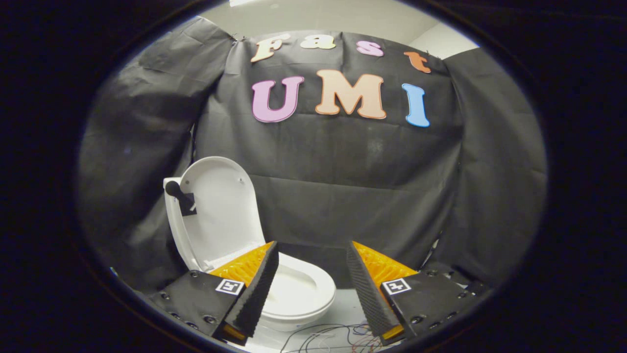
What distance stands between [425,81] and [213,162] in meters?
1.201

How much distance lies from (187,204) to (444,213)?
1.174 meters

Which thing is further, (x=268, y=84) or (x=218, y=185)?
(x=268, y=84)

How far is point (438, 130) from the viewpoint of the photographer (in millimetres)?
653

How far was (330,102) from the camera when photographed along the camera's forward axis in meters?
0.671

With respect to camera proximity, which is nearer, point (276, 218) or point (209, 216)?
point (209, 216)

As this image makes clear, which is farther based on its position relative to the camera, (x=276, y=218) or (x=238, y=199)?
(x=276, y=218)

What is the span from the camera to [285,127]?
73.2cm

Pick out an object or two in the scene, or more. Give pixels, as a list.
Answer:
- round knob (178, 194)
- small white toilet (299, 289)

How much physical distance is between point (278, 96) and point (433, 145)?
87.2cm

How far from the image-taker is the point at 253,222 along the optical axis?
62.3 centimetres

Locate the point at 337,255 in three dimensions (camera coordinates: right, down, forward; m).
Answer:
(0.107, 0.448, 0.777)

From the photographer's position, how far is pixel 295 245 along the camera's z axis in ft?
2.582

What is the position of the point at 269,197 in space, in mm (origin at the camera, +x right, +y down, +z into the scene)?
(-241, 83, 773)

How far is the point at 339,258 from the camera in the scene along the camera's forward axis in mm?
778

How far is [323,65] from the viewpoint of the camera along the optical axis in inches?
25.04

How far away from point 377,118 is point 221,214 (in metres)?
0.805

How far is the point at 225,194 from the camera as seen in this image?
1.620 ft
